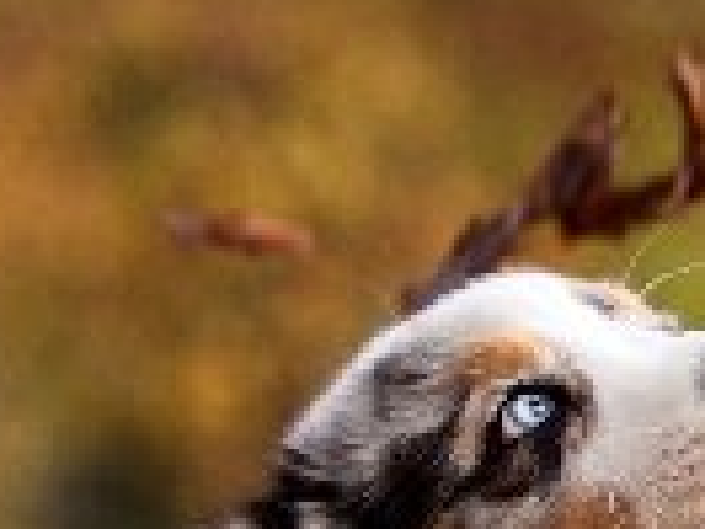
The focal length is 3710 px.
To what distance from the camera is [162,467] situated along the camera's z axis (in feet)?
69.1

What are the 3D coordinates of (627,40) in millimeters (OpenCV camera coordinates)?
(1349, -1109, 18294)

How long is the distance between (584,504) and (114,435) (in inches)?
671

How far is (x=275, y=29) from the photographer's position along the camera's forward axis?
17161mm

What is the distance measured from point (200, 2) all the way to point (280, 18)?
14.5 inches

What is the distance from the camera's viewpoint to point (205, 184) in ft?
56.6

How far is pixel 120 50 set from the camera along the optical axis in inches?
687

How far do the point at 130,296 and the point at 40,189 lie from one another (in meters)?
0.69

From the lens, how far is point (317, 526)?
400cm

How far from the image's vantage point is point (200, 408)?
688 inches

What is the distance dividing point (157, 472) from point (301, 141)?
5.18 meters

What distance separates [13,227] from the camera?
17878mm

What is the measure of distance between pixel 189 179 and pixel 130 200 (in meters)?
0.53

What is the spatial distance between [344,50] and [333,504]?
43.3 feet

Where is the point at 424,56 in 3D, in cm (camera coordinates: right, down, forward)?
(34, -98, 1764)

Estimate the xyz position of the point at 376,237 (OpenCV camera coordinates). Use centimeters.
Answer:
(11, -12, 1710)

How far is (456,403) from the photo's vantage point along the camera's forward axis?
3996 mm

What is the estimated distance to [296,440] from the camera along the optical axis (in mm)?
4158
